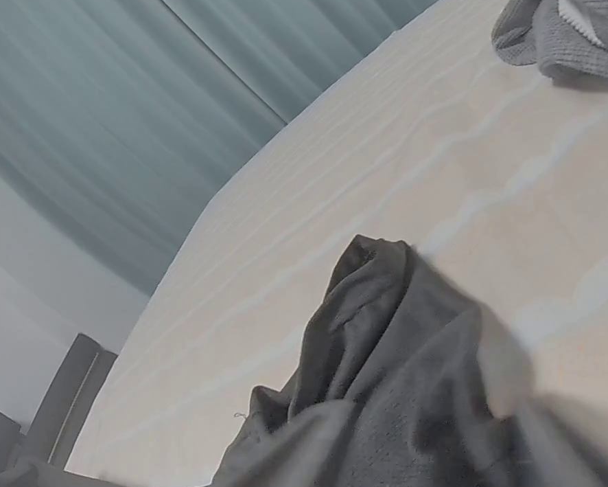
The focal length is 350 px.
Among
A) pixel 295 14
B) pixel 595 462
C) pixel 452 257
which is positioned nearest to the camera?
pixel 595 462

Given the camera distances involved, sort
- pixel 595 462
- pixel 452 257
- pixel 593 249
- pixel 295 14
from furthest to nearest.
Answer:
pixel 295 14, pixel 452 257, pixel 593 249, pixel 595 462

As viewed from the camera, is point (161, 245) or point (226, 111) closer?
point (226, 111)

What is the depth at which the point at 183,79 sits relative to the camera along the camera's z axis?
1446 millimetres

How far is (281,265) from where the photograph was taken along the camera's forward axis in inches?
12.66

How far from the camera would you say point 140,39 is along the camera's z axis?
1.366 meters

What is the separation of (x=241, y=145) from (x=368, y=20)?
75.9cm

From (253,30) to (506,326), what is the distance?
144.4cm

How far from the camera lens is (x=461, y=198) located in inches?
6.76

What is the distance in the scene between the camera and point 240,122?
1.522 metres

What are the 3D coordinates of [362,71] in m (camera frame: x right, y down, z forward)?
(0.118, -0.392, 0.758)

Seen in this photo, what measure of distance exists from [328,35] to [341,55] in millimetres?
91

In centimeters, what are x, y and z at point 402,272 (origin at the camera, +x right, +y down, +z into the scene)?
(4.5, 1.4, 16.0)

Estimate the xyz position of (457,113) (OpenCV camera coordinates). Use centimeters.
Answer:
(11.1, -9.8, 23.8)

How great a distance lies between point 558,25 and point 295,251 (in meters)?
0.259

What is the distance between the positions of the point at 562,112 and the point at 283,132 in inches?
37.04

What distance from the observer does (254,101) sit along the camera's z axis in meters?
1.445

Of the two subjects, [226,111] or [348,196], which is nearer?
[348,196]

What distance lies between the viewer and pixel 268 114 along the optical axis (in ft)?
4.814

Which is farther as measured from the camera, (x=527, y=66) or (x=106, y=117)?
(x=106, y=117)

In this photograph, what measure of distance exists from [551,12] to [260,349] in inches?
11.43

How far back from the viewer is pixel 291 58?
1295mm

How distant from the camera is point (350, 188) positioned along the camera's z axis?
311mm
